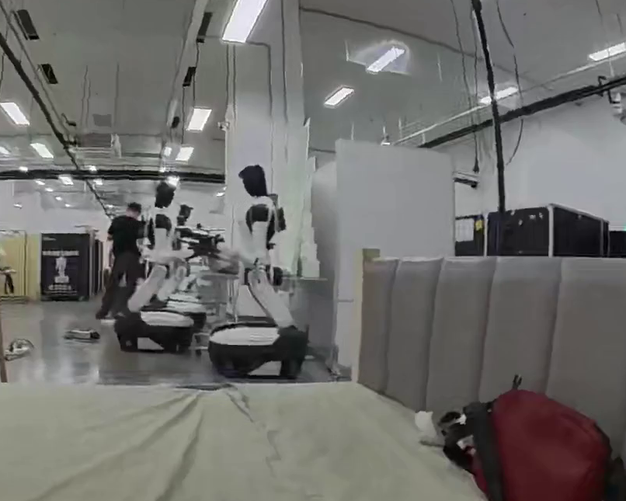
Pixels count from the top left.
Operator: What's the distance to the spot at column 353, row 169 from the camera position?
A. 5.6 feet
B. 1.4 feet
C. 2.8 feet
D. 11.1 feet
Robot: D
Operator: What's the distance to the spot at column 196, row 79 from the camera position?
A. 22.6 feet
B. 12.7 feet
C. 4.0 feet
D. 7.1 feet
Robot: A
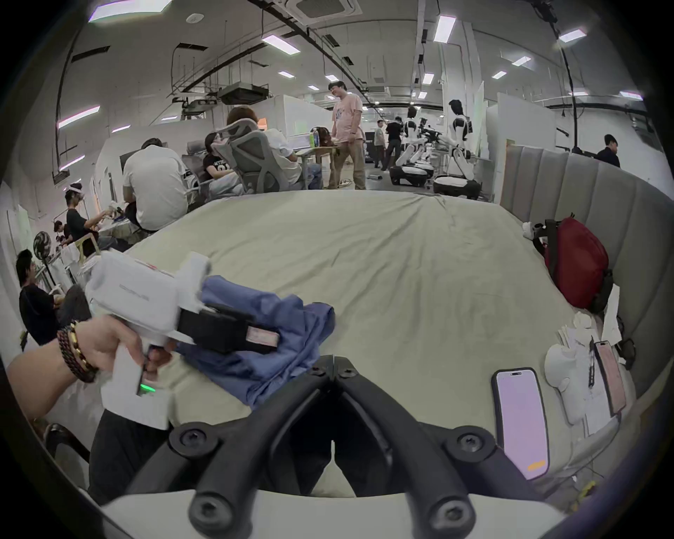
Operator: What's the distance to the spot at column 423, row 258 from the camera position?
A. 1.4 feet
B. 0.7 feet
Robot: A
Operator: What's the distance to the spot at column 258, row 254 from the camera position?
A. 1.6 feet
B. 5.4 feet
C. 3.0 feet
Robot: A
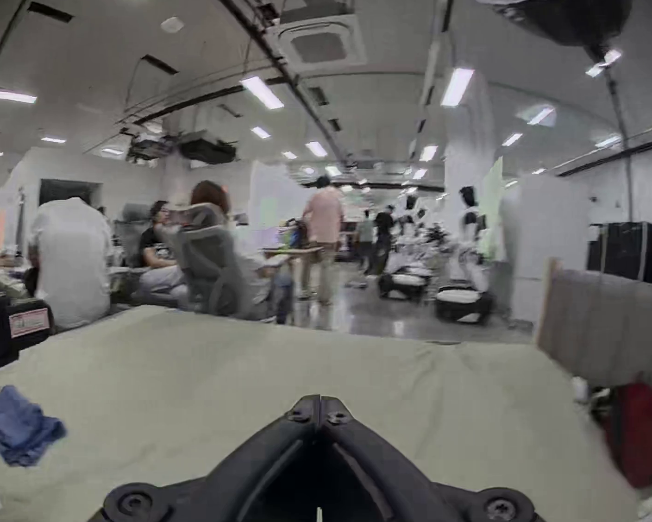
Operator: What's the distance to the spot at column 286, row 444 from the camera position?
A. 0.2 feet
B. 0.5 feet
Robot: A
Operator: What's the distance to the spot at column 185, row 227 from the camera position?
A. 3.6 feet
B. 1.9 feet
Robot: A
